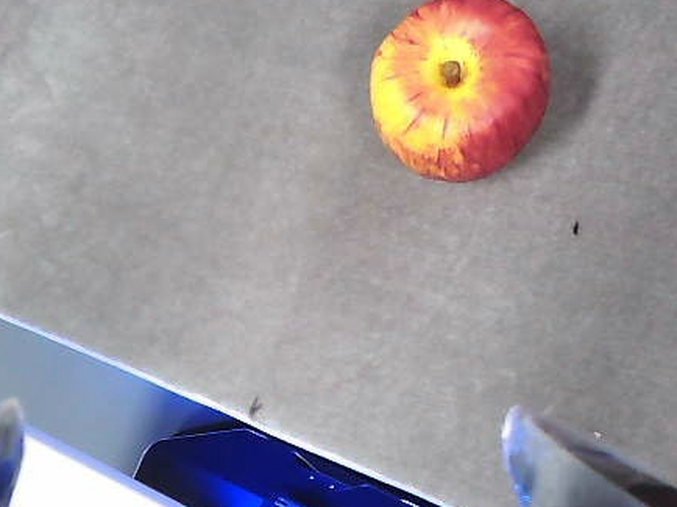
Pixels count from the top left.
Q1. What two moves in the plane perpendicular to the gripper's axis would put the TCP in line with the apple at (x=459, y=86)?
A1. Go 2.9 inches right and 1.9 inches up.

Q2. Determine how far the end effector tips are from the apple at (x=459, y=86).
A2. My estimate: 7.4 inches.

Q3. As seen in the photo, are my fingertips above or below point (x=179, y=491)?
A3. In the photo, the fingertips are above point (x=179, y=491).

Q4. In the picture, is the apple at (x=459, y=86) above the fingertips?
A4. Yes.

